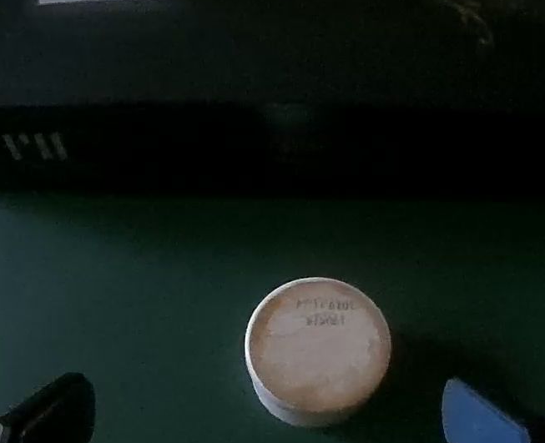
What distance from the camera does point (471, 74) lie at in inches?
7.38

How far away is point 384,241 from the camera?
21.1 cm

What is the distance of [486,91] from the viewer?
0.604ft

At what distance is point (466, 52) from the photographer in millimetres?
193

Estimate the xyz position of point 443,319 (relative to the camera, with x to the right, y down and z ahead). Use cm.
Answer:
(5.6, 3.2, 19.6)

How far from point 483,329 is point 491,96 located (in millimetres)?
75

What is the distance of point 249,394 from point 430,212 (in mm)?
90

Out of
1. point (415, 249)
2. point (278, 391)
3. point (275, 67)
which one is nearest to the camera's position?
point (278, 391)

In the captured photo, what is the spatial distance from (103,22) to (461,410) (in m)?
0.165

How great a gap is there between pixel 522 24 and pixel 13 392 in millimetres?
213

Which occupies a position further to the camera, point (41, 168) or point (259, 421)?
point (41, 168)

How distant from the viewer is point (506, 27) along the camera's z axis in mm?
200

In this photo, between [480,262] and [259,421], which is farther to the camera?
[480,262]

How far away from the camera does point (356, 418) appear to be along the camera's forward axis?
0.180m

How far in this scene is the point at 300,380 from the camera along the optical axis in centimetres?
16.3

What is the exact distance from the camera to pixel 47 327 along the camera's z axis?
0.642 feet

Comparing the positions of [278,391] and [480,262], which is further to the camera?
[480,262]

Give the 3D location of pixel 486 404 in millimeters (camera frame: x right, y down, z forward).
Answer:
(43, 37, 117)

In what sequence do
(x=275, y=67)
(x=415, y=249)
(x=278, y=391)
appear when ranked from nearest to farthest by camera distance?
(x=278, y=391), (x=275, y=67), (x=415, y=249)

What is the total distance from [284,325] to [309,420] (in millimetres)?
29

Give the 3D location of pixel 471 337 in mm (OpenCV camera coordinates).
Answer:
(64, 37, 193)

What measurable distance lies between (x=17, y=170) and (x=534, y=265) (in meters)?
0.186

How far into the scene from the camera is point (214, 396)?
184mm
